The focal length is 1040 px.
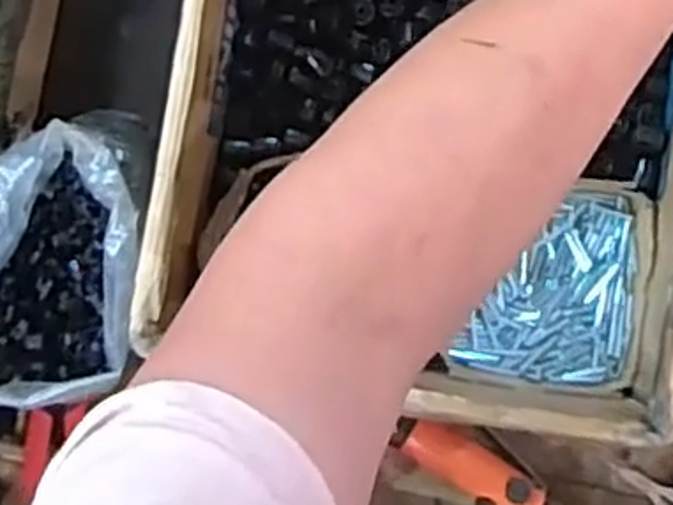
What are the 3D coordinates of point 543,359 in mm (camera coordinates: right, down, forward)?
(150, 75, 764)

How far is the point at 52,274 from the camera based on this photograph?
0.72 metres

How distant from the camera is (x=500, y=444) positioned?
84.1 centimetres

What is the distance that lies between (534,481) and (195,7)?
45.0 centimetres

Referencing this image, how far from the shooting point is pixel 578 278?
30.55 inches

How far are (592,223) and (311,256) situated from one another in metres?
0.45

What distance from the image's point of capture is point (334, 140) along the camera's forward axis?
1.285ft

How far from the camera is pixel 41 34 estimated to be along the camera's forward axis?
0.90 meters

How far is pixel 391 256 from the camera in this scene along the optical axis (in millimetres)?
376

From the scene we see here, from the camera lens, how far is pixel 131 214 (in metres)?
0.69

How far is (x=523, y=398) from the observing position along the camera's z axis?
2.485ft

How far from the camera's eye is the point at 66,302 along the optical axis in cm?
72.5

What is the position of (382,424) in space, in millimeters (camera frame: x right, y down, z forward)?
(17, 61, 390)

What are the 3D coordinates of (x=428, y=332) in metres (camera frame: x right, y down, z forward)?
(0.035, 0.029, 0.402)
